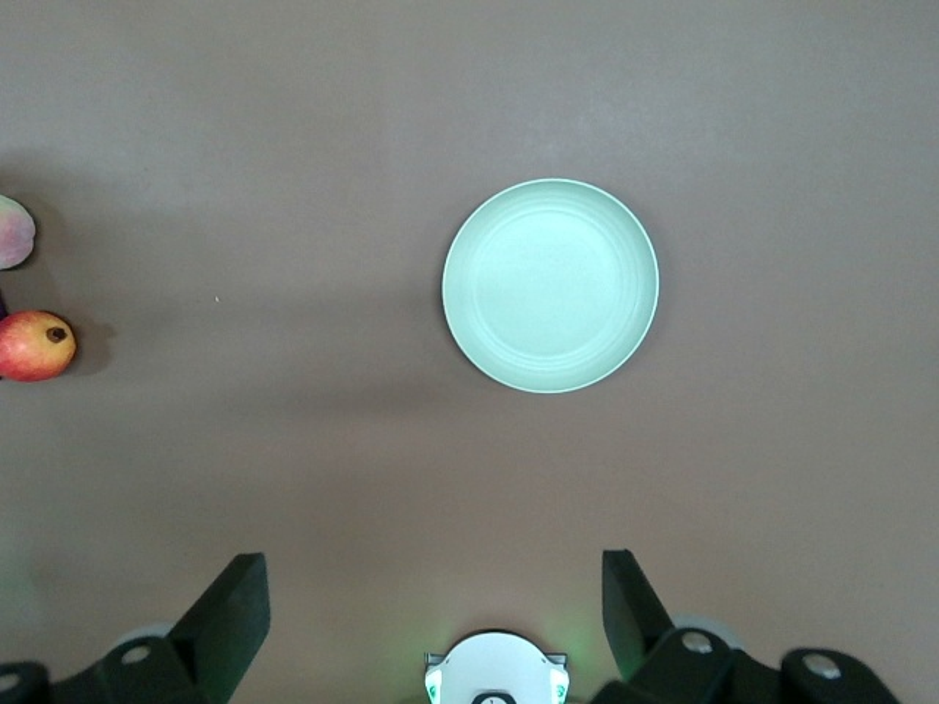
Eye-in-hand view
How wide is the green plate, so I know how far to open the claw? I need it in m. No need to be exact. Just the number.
0.22
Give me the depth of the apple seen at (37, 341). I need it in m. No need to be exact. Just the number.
0.59
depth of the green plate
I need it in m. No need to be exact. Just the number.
0.60
